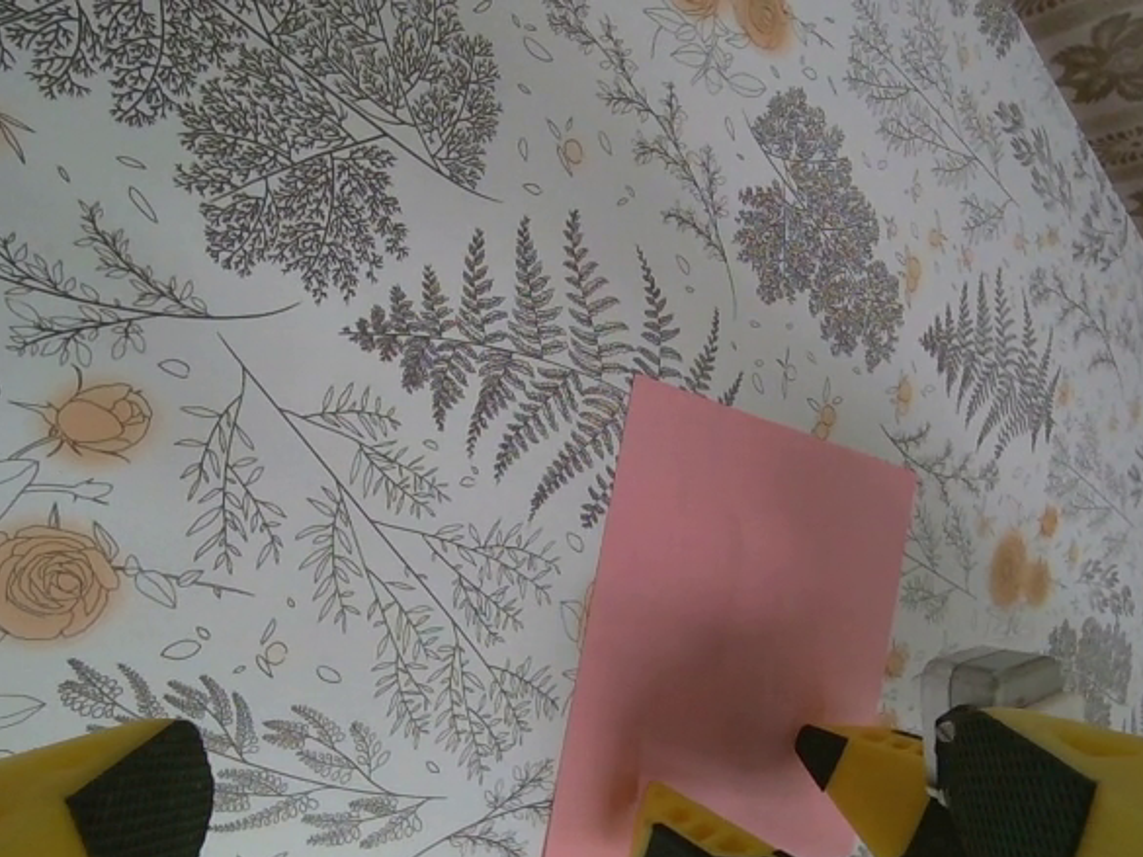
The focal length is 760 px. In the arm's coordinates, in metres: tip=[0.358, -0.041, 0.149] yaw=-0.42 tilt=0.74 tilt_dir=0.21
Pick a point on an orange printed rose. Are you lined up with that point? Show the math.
Orange printed rose: pixel (40, 584)
Spot straight below the gripper: (272, 585)
Error right in the image ≈ -0.052 m
Error up in the image ≈ 0.006 m
Image right, in the arm's axes = (cos(yaw), sin(yaw)) = (cos(-0.42), sin(-0.42)) = (0.913, -0.408)
Image up, in the arm's axes = (-sin(yaw), cos(yaw)) = (0.408, 0.913)
Move = error right × image right + error up × image up = -0.052 × (0.913, -0.408) + 0.006 × (0.408, 0.913) = (-0.045, 0.027) m
New position = tip + move = (0.358, -0.041) + (-0.045, 0.027) = (0.313, -0.014) m
Length of the move = √((-0.045)² + 0.027²) = 0.052 m
Lined up (within 0.02 m)? 0.052 ≥ 0.02, so no
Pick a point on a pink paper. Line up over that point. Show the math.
Pink paper: pixel (757, 535)
Spot straight below the gripper: (272, 585)
Error right in the image ≈ 0.192 m
Error up in the image ≈ -0.004 m
Image right, in the arm's axes = (cos(yaw), sin(yaw)) = (cos(-0.42), sin(-0.42)) = (0.913, -0.408)
Image up, in the arm's axes = (-sin(yaw), cos(yaw)) = (0.408, 0.913)
Move = error right × image right + error up × image up = 0.192 × (0.913, -0.408) + (-0.004) × (0.408, 0.913) = (0.174, -0.082) m
New position = tip + move = (0.358, -0.041) + (0.174, -0.082) = (0.532, -0.123) m
Length of the move = √(0.174² + (-0.082)²) = 0.192 m
Lined up to begin with (within 0.02 m)? 0.192 ≥ 0.02, so no
